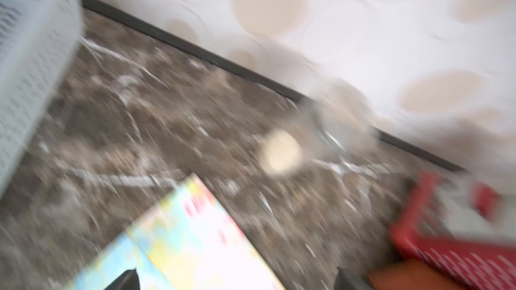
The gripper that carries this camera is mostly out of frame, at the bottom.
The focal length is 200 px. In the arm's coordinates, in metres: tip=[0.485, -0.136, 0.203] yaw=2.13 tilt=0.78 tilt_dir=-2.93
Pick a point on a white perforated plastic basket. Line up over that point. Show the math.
White perforated plastic basket: pixel (4, 74)
Where the gripper would land: (192, 243)
Gap right in the picture ~ -0.169 m
Gap up in the picture ~ 0.135 m
Picture right, in the arm's axes = (cos(yaw), sin(yaw)) = (cos(2.13), sin(2.13)) = (-0.531, 0.848)
Picture up, in the arm's axes = (-sin(yaw), cos(yaw)) = (-0.848, -0.531)
Move = gap right * picture right + gap up * picture up = -0.169 * (-0.531, 0.848) + 0.135 * (-0.848, -0.531) = (-0.025, -0.215) m
Goal = tip + move = (0.485, -0.136) + (-0.025, -0.215) = (0.460, -0.351) m
Length of the move = sqrt((-0.025)**2 + (-0.215)**2) = 0.216 m
Lined up before the move (within 0.02 m)? 0.216 >= 0.02, so no
